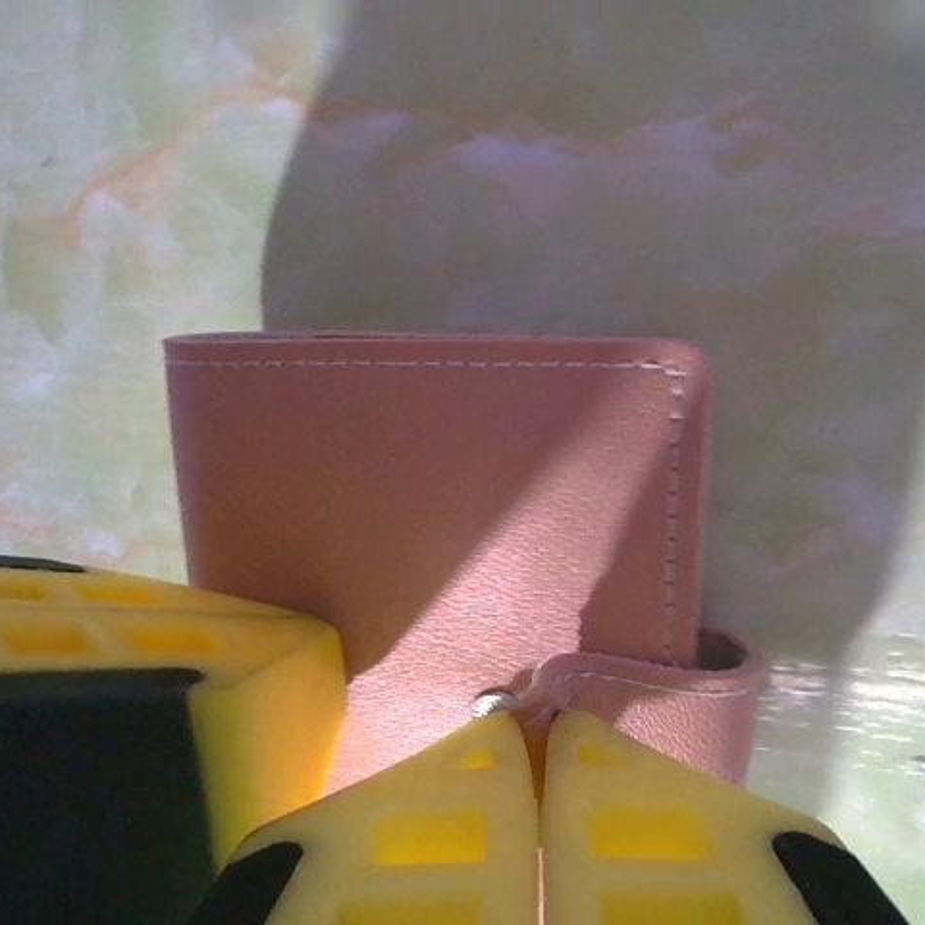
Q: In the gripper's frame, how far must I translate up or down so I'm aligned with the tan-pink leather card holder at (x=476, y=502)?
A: 0.027 m up
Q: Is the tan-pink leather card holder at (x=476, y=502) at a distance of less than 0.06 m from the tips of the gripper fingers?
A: Yep
